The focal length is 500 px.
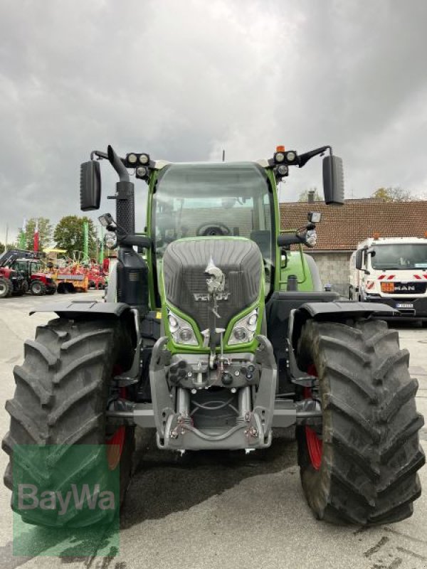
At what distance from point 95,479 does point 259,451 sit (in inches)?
73.4

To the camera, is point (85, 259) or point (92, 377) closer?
point (92, 377)

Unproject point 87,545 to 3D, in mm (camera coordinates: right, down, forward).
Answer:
(-690, 1436, 2756)

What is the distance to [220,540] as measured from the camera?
9.12 feet

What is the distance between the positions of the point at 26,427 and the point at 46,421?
0.36ft

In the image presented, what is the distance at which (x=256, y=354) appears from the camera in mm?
2871

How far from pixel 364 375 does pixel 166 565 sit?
1.42m

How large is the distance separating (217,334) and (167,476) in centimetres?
141

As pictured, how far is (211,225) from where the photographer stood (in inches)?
166

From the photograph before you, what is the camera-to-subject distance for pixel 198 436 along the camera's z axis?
107 inches

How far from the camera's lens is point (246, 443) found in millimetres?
2682

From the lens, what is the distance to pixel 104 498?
2.79 meters

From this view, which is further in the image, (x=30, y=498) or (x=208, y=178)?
(x=208, y=178)

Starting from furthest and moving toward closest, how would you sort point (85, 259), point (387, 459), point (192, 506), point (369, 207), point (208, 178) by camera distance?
point (85, 259), point (369, 207), point (208, 178), point (192, 506), point (387, 459)

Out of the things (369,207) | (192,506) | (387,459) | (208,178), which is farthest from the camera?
(369,207)

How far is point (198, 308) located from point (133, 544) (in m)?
1.35

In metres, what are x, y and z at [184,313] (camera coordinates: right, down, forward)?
(-0.17, 0.17, 2.98)

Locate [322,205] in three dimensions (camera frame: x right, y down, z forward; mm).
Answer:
(6663, -4828, 30812)

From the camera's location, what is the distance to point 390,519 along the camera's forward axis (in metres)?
2.69

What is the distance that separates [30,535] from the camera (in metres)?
2.88

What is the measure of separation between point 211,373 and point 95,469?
2.60 ft

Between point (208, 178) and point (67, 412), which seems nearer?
point (67, 412)

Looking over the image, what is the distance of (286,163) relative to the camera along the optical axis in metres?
4.36
